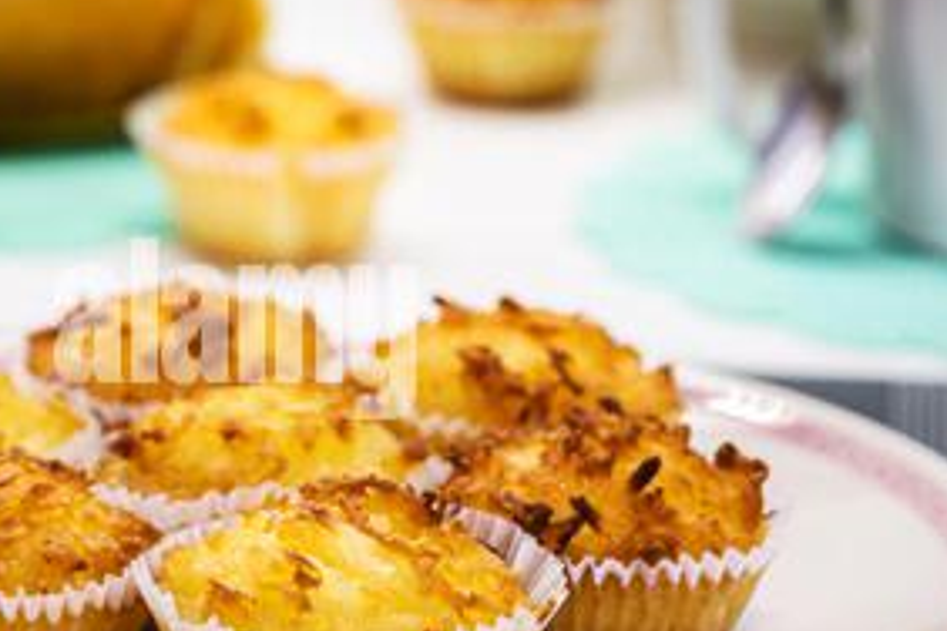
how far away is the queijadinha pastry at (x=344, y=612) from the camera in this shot Approximately 0.615 m.
